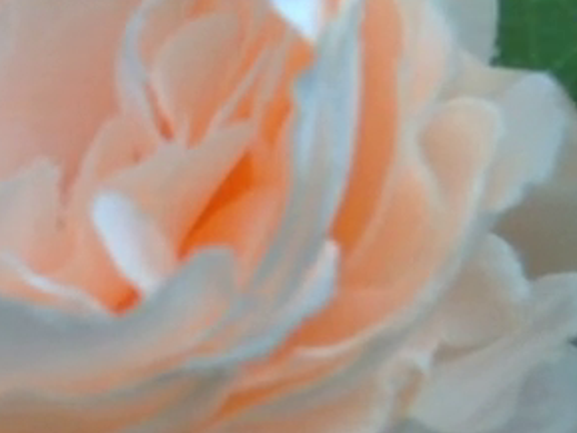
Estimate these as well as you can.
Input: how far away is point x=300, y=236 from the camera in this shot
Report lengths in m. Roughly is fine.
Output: 0.08m
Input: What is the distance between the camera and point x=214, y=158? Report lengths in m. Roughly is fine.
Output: 0.08m
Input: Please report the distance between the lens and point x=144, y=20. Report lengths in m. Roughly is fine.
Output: 0.09m
